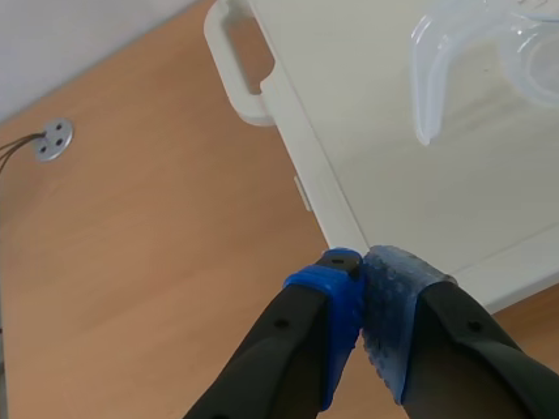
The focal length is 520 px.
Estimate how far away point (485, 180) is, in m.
0.294
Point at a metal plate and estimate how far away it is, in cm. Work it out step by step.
Position in the image: (58, 131)
Edges: (38, 159), (68, 120)
Apparent size = √((68 − 38)² + (159 − 120)²) = 49 px
Actual size ≈ 7.5 cm
Distance from the camera = focal length × actual size ÷ apparent size = 520 × 7.5 ÷ 49 = 79.6 cm
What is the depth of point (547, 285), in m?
0.274
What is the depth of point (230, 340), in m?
0.555
